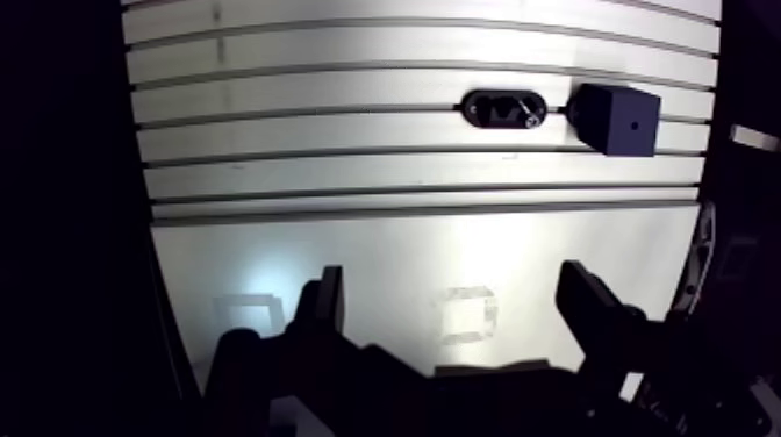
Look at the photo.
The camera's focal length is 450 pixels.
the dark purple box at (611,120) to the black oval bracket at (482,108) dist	150 millimetres
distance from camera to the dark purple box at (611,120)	438 millimetres
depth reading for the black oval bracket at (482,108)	484 millimetres
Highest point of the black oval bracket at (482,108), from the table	26 millimetres
